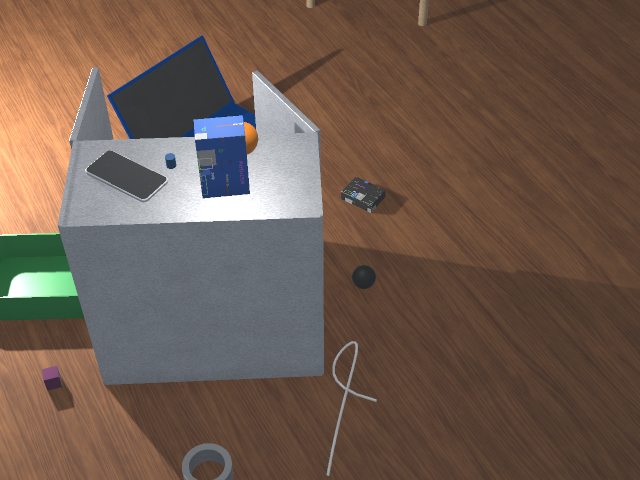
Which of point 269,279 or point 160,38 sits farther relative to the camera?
point 160,38

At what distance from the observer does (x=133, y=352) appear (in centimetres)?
219.5

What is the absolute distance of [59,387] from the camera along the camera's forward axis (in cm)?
227.5

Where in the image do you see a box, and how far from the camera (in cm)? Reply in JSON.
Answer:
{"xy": [363, 194], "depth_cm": 265.8}

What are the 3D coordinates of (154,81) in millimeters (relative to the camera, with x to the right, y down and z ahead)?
(-461, -441, 2764)

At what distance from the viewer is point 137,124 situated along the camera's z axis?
2739 mm

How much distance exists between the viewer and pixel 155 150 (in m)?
2.040

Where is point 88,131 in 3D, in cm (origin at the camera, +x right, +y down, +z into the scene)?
(-50.4, -23.6, 216.1)

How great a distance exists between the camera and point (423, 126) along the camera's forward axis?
2.888 meters

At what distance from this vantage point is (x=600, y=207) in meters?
2.659

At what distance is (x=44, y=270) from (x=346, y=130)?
94.3cm

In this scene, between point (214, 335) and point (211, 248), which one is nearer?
point (211, 248)

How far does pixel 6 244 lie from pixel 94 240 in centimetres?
68.4

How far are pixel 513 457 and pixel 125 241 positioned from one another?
0.948m

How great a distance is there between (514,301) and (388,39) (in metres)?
1.114

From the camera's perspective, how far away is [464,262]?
8.295 feet

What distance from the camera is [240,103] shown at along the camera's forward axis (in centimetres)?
296.5

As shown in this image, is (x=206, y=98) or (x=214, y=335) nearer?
(x=214, y=335)
